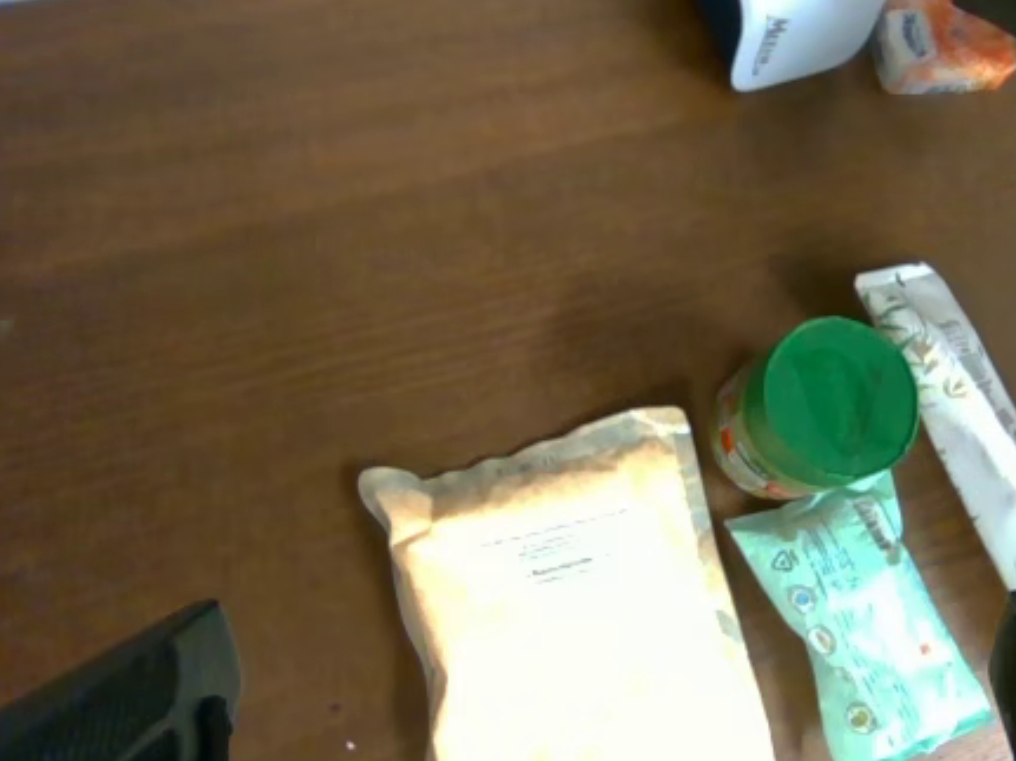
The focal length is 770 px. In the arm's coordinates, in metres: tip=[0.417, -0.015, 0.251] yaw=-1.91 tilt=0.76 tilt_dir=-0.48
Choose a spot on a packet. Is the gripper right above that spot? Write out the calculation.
Packet: at (562, 587)
Where the gripper would land: (540, 611)
Offset right in the image: about 0.009 m
Offset up in the image: about 0.010 m
Image right, in the arm's axes = (cos(yaw), sin(yaw)) = (cos(-1.91), sin(-1.91)) = (-0.333, -0.943)
Image up, in the arm's axes = (-sin(yaw), cos(yaw)) = (0.943, -0.333)
Move = offset right * image right + offset up * image up = 0.009 * (-0.333, -0.943) + 0.010 * (0.943, -0.333) = (0.006, -0.012) m
Target = tip + move = (0.417, -0.015) + (0.006, -0.012) = (0.423, -0.027) m
Distance to move = sqrt(0.006^2 + (-0.012)^2) = 0.013 m
Lined up (within 0.02 m)? 0.013 < 0.02, so yes
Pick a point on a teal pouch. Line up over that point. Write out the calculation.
Teal pouch: at (904, 700)
Where the gripper would land: (540, 611)
Offset right in the image: about 0.154 m
Offset up in the image: about -0.036 m
Image right, in the arm's axes = (cos(yaw), sin(yaw)) = (cos(-1.91), sin(-1.91)) = (-0.333, -0.943)
Image up, in the arm's axes = (-sin(yaw), cos(yaw)) = (0.943, -0.333)
Move = offset right * image right + offset up * image up = 0.154 * (-0.333, -0.943) + (-0.036) * (0.943, -0.333) = (-0.085, -0.133) m
Target = tip + move = (0.417, -0.015) + (-0.085, -0.133) = (0.332, -0.148) m
Distance to move = sqrt((-0.085)^2 + (-0.133)^2) = 0.158 m
Lined up to begin with (within 0.02 m)? 0.158 >= 0.02, so no
